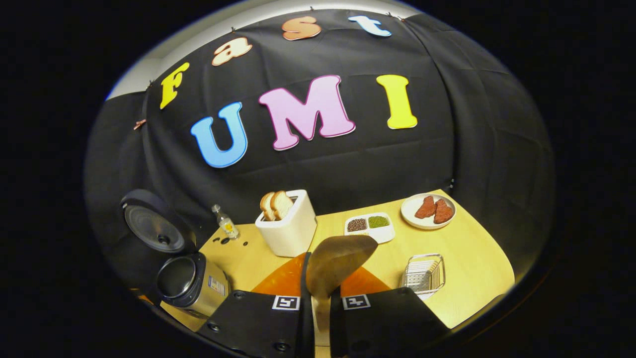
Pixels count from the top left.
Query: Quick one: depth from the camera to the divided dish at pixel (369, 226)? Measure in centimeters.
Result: about 49.3 cm
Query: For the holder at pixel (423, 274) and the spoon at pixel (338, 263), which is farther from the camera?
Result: the holder
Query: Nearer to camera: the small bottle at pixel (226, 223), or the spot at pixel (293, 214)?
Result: the spot at pixel (293, 214)
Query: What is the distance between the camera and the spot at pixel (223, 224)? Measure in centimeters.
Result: about 57.3 cm
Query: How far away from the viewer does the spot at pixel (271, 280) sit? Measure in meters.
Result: about 0.084 m
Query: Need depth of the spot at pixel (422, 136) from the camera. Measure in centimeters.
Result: about 62.6 cm
